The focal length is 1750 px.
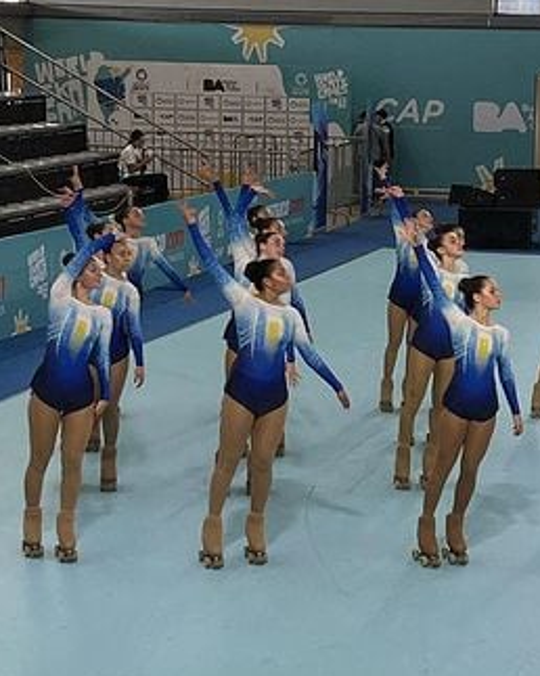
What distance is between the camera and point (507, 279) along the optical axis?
2539 cm

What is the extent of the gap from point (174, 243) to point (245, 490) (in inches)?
422

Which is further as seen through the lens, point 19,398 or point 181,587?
point 19,398

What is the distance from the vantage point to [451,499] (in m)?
13.1

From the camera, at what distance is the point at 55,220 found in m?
23.4

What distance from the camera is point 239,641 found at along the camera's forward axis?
10.0 m

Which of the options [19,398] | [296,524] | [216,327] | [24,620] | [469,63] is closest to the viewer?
[24,620]

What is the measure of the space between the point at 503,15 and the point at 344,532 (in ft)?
69.6

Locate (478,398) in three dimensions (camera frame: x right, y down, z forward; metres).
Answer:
(1.32, 0.38, 11.00)

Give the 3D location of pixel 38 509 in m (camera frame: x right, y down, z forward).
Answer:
(-1.49, 1.11, 11.54)

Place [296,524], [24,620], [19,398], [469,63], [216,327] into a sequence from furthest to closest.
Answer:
1. [469,63]
2. [216,327]
3. [19,398]
4. [296,524]
5. [24,620]

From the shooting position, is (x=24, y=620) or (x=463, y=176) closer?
(x=24, y=620)

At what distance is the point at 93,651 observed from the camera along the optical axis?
9862 millimetres

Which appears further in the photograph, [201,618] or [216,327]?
[216,327]

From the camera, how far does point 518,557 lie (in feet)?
38.4

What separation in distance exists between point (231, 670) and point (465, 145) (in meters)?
24.3

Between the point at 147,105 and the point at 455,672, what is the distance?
24.7 m

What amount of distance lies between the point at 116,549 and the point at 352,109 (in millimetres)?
22080

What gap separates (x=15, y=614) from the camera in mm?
10539

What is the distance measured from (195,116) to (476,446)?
22485mm

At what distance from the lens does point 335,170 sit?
32.0 metres

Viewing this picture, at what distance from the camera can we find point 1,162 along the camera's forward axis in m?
25.1

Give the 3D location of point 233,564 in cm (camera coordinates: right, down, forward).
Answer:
(-24, 148, 1154)
